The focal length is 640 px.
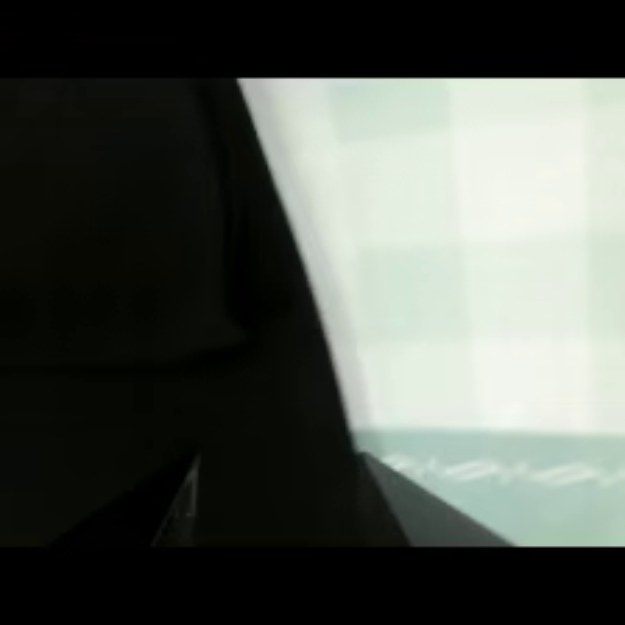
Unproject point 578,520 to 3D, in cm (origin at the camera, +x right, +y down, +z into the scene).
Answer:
(12.9, 7.3, 26.9)

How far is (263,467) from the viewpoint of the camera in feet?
0.963

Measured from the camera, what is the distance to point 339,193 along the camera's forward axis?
247 millimetres

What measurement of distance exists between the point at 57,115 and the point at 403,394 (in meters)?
0.182

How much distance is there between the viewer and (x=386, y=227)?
0.246m

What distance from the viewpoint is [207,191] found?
254 mm

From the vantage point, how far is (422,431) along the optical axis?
0.280m

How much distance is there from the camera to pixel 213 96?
0.242 meters

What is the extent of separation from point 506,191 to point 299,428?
0.129 meters

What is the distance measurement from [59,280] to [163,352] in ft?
0.178

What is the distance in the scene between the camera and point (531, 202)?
22.3cm

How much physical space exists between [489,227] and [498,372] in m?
0.060

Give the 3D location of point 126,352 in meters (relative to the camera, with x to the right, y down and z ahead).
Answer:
(-0.064, 0.003, 0.284)

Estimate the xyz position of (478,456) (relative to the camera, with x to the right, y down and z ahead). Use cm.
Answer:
(8.9, 4.7, 27.5)

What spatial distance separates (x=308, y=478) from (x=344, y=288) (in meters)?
0.090

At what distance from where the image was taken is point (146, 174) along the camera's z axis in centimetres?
25.4

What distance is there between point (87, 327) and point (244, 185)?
9.4 centimetres

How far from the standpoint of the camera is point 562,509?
27.0cm
